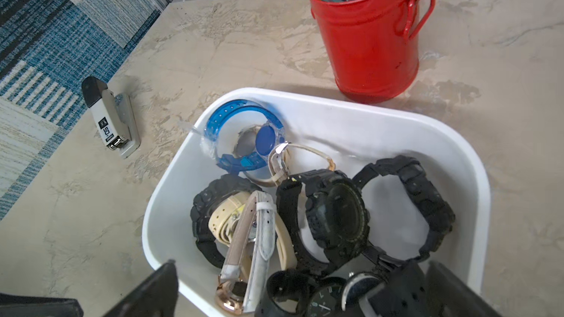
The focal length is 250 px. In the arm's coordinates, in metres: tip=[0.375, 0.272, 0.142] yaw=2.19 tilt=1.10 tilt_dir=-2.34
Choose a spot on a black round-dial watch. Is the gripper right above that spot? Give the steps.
Black round-dial watch: at (325, 307)
Where the gripper would land: (342, 296)
Offset right in the picture ≈ -0.018 m
Offset up in the picture ≈ -0.004 m
Picture right, in the arm's axes = (cos(yaw), sin(yaw)) = (cos(2.19), sin(2.19)) = (-0.580, 0.814)
Picture up, in the arm's axes = (-sin(yaw), cos(yaw)) = (-0.814, -0.580)
Move = offset right × picture right + offset up × picture up = -0.018 × (-0.580, 0.814) + (-0.004) × (-0.814, -0.580) = (0.014, -0.012) m
New position = tip + move = (0.375, 0.272) + (0.014, -0.012) = (0.389, 0.260) m
Distance to move = √(0.014² + (-0.012)²) = 0.018 m
Lined up (within 0.02 m)? 0.018 < 0.02, so yes
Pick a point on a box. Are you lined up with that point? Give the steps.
Box: at (467, 163)
Where the gripper would land: (342, 296)
Offset right in the picture ≈ 0.085 m
Offset up in the picture ≈ 0.064 m
Picture right, in the arm's axes = (cos(yaw), sin(yaw)) = (cos(2.19), sin(2.19)) = (-0.580, 0.814)
Picture up, in the arm's axes = (-sin(yaw), cos(yaw)) = (-0.814, -0.580)
Move = offset right × picture right + offset up × picture up = 0.085 × (-0.580, 0.814) + 0.064 × (-0.814, -0.580) = (-0.101, 0.032) m
New position = tip + move = (0.375, 0.272) + (-0.101, 0.032) = (0.274, 0.304) m
Distance to move = √((-0.101)² + 0.032²) = 0.106 m
Lined up (within 0.02 m)? 0.106 ≥ 0.02, so no
